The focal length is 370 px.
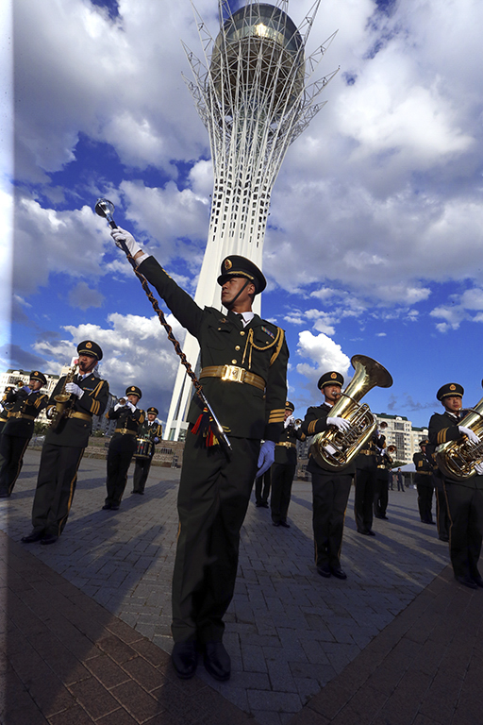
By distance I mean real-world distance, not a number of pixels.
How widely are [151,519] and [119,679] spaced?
4.84 metres

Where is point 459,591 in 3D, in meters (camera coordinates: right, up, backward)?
(2.70, -2.83, -4.54)

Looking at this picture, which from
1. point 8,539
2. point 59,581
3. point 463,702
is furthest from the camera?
point 8,539

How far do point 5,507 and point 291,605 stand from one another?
5415mm

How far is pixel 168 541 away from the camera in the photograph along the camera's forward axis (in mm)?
5316

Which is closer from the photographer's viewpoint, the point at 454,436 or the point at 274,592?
the point at 274,592

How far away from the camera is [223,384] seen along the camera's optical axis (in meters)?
2.86

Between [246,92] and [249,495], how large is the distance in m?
49.9

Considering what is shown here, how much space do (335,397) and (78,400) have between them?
382 cm

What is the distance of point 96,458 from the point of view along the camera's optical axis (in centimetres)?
2183

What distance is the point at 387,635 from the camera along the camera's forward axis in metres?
3.08

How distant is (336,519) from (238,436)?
2843 millimetres

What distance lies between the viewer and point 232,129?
40406 millimetres

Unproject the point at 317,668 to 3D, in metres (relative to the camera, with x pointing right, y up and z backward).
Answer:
(0.51, -2.06, -2.47)

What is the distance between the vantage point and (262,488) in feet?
36.2

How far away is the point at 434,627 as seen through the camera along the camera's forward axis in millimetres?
3363

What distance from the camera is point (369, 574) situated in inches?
193

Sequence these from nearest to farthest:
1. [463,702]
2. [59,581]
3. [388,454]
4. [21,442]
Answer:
[463,702] → [59,581] → [21,442] → [388,454]

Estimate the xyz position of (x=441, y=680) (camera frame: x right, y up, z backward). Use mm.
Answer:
(1361, -2155, -2490)

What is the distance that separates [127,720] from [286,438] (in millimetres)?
7363

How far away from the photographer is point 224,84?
40469mm

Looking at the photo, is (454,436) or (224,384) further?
(454,436)

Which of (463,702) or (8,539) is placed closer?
(463,702)
